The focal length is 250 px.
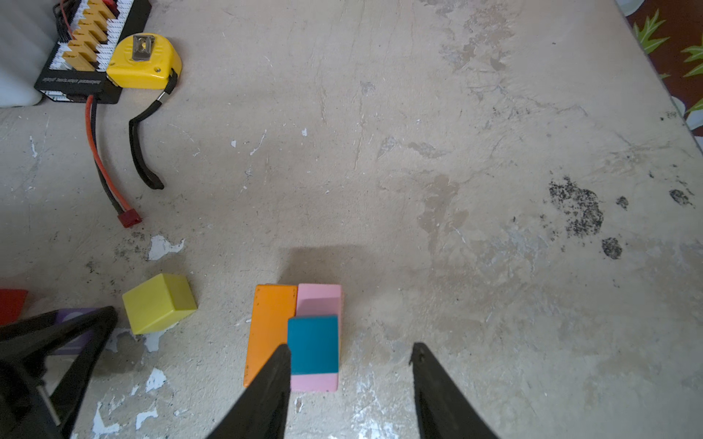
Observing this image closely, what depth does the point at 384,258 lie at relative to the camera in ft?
0.721

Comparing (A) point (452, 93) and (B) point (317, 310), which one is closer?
(B) point (317, 310)

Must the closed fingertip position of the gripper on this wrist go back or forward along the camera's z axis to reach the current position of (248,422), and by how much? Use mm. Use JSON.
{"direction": "back", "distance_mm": 34}

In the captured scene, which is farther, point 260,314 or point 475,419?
point 260,314

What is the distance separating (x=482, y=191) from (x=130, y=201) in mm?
333

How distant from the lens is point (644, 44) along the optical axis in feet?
1.169

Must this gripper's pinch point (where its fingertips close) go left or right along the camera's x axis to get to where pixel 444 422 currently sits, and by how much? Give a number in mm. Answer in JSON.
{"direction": "right", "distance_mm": 25}

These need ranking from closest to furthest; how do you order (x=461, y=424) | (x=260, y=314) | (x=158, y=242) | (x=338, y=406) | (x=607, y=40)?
1. (x=461, y=424)
2. (x=260, y=314)
3. (x=338, y=406)
4. (x=158, y=242)
5. (x=607, y=40)

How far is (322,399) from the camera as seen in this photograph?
0.618ft

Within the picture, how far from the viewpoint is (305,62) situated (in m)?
0.281

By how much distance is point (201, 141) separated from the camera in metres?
0.249

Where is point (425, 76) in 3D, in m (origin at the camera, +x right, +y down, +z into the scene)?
(0.085, -0.150, 0.279)

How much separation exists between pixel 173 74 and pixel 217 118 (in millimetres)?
63

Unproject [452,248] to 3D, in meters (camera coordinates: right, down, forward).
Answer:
(0.092, 0.025, 0.223)

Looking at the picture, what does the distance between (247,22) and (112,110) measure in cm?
17.4

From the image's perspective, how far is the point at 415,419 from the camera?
0.186 metres

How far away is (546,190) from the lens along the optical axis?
242mm

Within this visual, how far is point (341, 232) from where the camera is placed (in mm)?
226

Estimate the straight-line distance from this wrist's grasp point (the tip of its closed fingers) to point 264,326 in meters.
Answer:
0.088

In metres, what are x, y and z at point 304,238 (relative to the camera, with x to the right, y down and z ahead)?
(-0.042, 0.017, 0.223)

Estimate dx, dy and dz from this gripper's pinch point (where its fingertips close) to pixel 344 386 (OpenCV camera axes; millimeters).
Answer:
(-4, 71, 97)

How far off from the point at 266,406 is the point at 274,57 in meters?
0.315

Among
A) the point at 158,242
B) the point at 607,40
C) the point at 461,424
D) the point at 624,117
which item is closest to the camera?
the point at 461,424

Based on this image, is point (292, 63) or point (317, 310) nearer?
point (317, 310)

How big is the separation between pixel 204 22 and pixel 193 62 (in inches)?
2.33

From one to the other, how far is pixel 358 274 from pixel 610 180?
267mm

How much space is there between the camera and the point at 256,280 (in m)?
0.212
